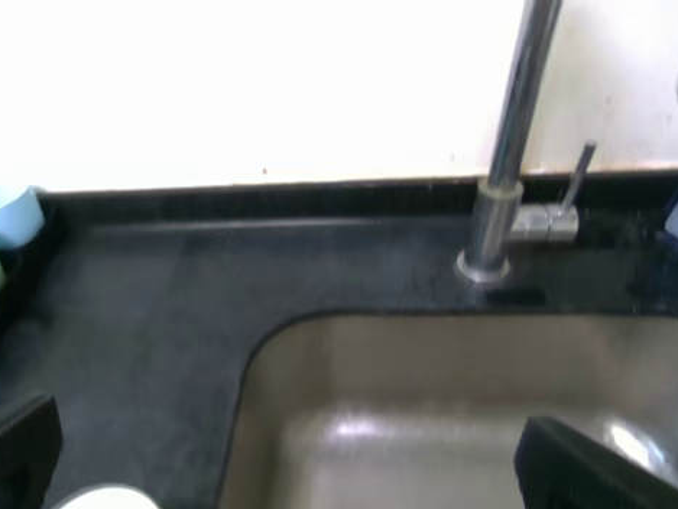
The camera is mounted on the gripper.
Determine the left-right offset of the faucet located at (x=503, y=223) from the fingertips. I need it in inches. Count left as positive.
-7.4
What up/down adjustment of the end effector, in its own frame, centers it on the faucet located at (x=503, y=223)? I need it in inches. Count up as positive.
-3.7
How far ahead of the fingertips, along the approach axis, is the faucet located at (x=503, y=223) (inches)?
12.7
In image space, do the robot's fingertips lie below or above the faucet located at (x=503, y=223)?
below
